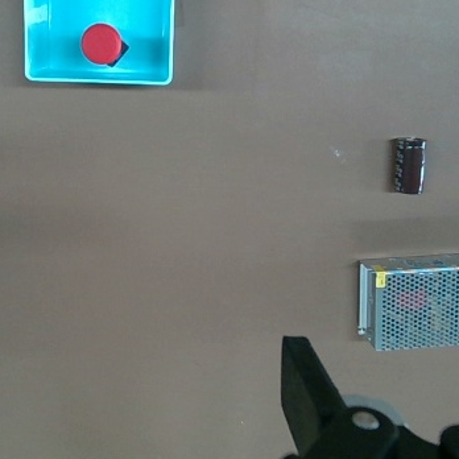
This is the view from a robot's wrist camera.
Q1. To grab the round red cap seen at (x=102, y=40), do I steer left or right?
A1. Left

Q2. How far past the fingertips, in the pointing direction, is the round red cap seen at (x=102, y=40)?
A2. About 13.2 inches

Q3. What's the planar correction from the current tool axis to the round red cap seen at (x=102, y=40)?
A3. 2.0 inches left, 5.7 inches up

